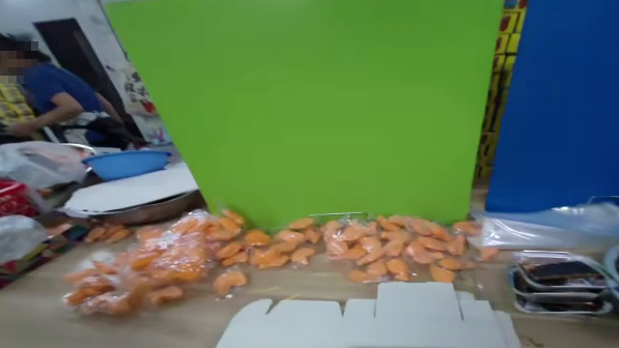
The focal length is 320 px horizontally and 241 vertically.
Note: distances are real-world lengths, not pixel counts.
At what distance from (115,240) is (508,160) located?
1.07 m

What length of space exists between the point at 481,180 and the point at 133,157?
123.5 cm

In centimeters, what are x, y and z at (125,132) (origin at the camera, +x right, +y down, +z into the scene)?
(-105.8, -29.0, 217.0)

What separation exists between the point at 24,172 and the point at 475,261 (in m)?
1.34

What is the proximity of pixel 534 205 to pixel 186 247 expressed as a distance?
2.705 ft

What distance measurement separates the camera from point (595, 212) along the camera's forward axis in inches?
27.44

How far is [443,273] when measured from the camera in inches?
22.35

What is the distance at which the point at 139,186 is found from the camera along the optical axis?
105.3cm

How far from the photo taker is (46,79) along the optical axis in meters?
1.92

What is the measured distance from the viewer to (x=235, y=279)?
65.2 centimetres

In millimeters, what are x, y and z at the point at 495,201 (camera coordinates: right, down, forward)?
(475, 90, 768)

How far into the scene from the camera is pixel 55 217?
1051 mm

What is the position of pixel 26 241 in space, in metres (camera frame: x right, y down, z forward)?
(-0.694, 0.234, 0.881)

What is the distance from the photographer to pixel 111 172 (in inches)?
49.50

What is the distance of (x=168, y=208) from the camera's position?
1006mm

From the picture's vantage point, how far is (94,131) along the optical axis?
2.06m

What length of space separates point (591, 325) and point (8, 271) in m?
1.18

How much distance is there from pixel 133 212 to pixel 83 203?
12.5 cm
